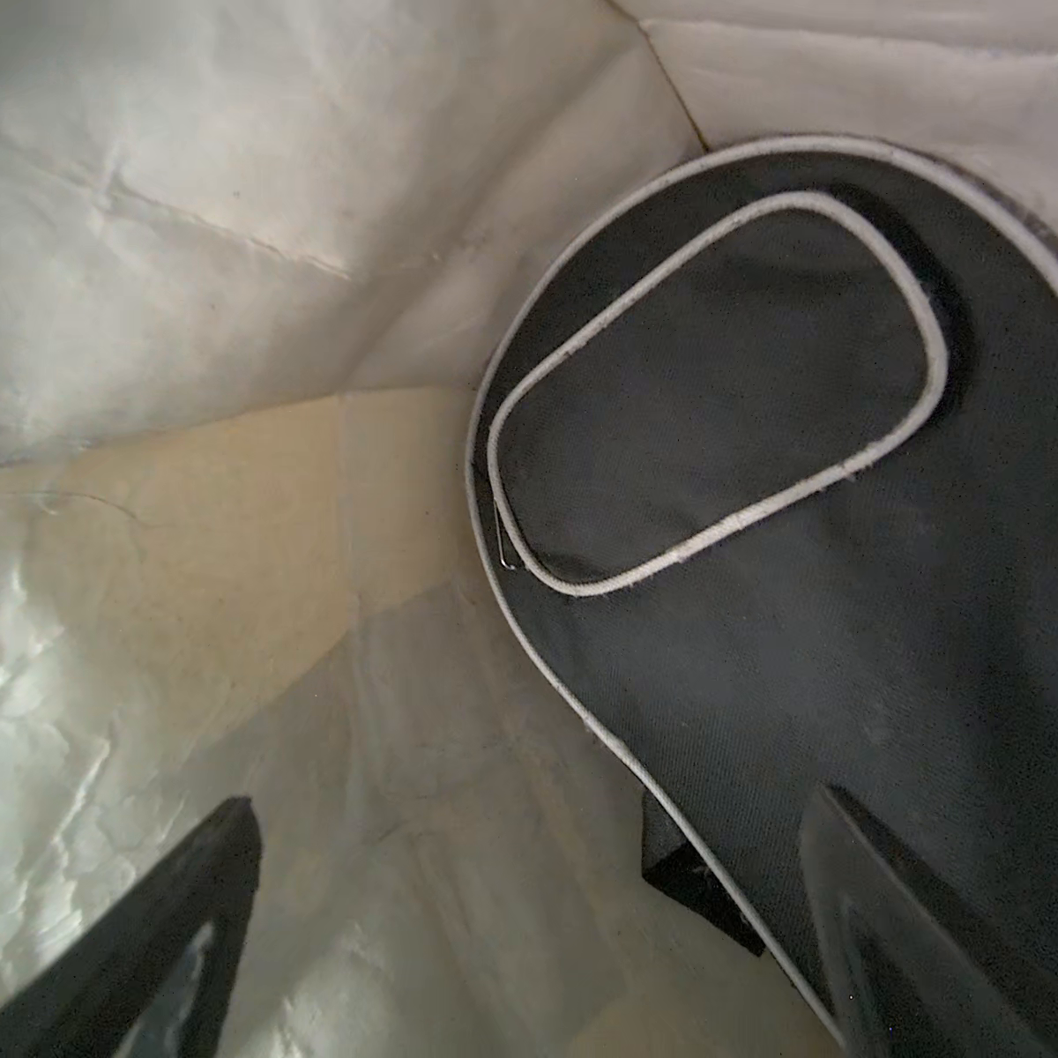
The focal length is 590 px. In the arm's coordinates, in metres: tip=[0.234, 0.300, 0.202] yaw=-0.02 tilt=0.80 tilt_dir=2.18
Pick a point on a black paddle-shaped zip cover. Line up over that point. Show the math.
Black paddle-shaped zip cover: at (808, 549)
Going straight down, the gripper lands at: (701, 721)
Offset right in the picture ≈ 0.036 m
Offset up in the picture ≈ 0.053 m
Picture right, in the arm's axes = (cos(yaw), sin(yaw)) = (cos(-0.02), sin(-0.02)) = (1.000, -0.020)
Picture up, in the arm's axes = (-sin(yaw), cos(yaw)) = (0.020, 1.000)
Move = offset right × picture right + offset up × picture up = 0.036 × (1.000, -0.020) + 0.053 × (0.020, 1.000) = (0.037, 0.052) m
New position = tip + move = (0.234, 0.300) + (0.037, 0.052) = (0.271, 0.352) m
Distance to move = √(0.037² + 0.052²) = 0.064 m
Lined up before the move (within 0.02 m)? 0.064 ≥ 0.02, so no
